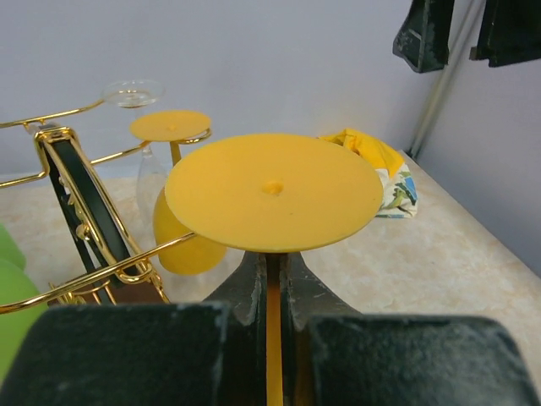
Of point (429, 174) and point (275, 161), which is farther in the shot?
point (429, 174)

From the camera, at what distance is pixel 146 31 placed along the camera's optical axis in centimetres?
54.7

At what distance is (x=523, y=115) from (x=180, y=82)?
0.648 metres

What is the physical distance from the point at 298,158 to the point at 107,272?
0.120 m

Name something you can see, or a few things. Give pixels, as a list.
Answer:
- clear glass [132, 94]

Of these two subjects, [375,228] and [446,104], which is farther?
[446,104]

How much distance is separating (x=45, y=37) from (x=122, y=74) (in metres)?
0.117

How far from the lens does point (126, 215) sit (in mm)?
584

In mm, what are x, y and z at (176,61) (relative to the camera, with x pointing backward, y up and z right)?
(-590, 255, -177)

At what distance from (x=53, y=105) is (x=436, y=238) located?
733 millimetres

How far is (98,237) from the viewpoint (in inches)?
7.67

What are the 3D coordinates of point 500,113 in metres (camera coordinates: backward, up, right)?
(-0.654, 0.180, 0.453)

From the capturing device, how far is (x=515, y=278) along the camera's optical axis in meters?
0.557

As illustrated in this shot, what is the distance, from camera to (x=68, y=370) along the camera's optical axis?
0.031 metres

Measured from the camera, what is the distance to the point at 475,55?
236mm

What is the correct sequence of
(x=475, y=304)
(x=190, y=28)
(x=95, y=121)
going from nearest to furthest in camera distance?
(x=475, y=304), (x=190, y=28), (x=95, y=121)

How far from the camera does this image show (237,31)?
1.929 ft

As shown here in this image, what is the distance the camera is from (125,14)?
1.714ft
